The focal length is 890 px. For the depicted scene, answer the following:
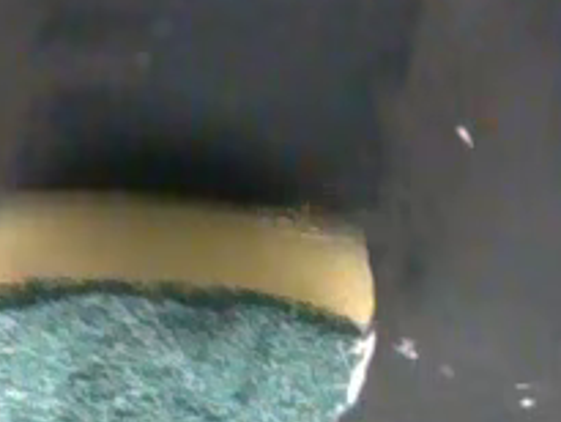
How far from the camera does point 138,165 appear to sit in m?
0.130

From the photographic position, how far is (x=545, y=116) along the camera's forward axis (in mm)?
132

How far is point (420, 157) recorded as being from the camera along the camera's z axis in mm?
133

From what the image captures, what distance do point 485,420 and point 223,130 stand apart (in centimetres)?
6.4

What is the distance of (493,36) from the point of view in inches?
5.03

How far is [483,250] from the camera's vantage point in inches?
5.45

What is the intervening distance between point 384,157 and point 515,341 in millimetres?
37

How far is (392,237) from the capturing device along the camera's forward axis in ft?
0.450

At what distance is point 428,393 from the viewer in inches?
5.74

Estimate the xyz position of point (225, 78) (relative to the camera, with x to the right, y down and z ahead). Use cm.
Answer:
(-0.8, -1.9, 12.7)

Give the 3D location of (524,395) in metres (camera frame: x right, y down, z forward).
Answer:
(0.038, 0.029, 0.146)

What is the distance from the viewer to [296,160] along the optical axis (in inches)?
5.18

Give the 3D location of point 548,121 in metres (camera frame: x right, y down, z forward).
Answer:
(0.038, -0.013, 0.132)

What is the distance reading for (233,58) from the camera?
0.415 feet

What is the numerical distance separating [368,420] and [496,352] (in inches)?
0.91
